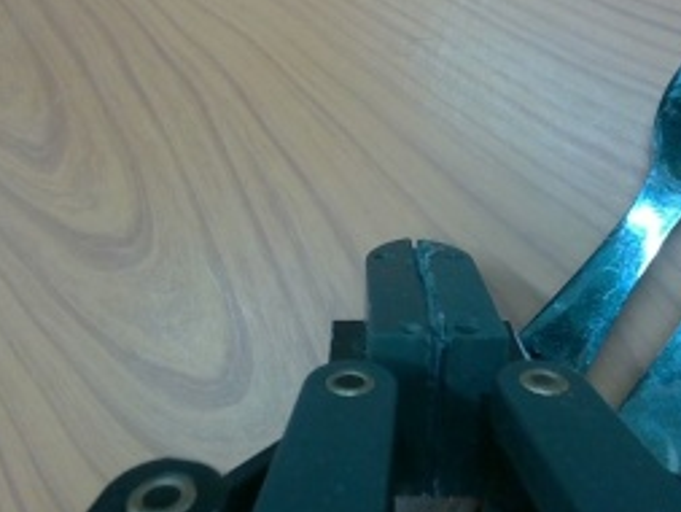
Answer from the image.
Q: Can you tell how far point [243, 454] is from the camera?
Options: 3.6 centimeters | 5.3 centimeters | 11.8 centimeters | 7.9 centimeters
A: 11.8 centimeters
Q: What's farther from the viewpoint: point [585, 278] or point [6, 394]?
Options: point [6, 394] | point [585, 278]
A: point [6, 394]
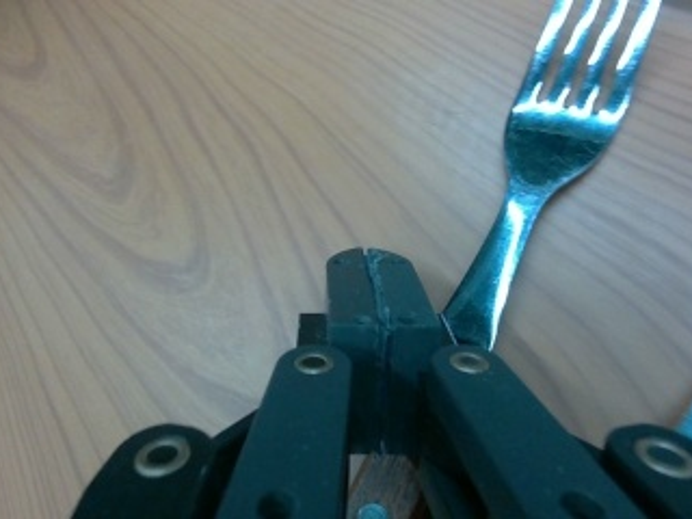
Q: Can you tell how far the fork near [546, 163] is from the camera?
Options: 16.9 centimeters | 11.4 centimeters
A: 11.4 centimeters
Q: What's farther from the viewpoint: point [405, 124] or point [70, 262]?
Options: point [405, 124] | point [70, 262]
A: point [70, 262]
